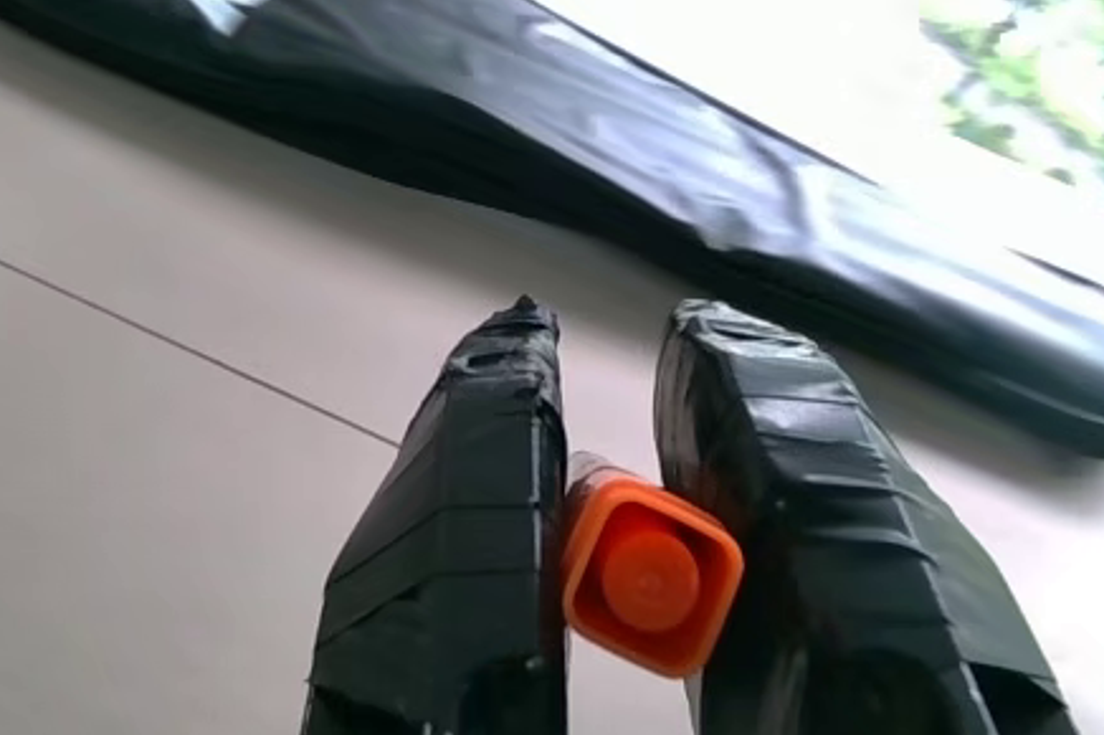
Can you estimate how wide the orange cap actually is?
1.2 centimeters wide.
